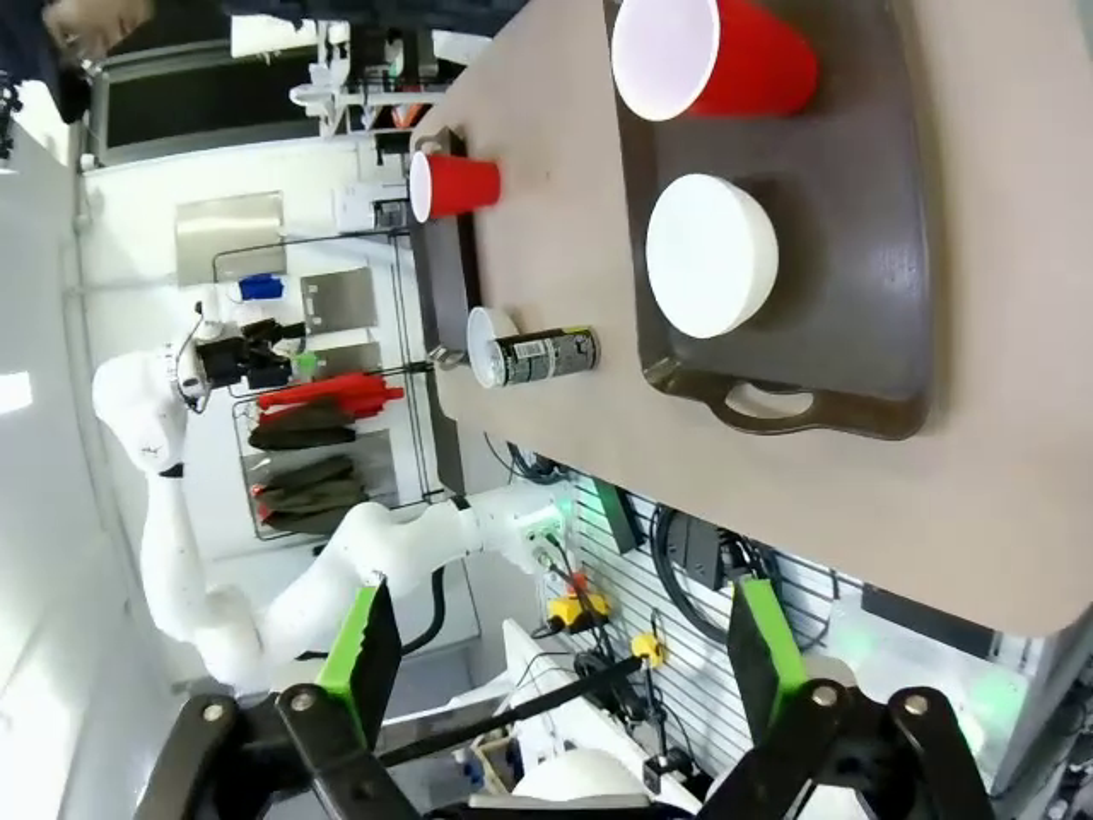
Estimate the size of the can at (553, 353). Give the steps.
Actual span: about 11.5 cm
Endpoints: (490, 364), (596, 347)
Apparent span = sqrt((596 - 490)^2 + (364 - 347)^2) = 107 px
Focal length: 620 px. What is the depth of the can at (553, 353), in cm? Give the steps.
Depth = focal length * actual span / apparent span = 620 * 11.5 / 107 = 66.6 cm
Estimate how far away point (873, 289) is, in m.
0.35
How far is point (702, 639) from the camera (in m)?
0.84
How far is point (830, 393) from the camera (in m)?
0.39
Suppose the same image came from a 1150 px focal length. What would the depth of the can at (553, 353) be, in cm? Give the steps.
Depth = focal length * actual span / apparent span = 1150 * 11.5 / 107 = 123.6 cm
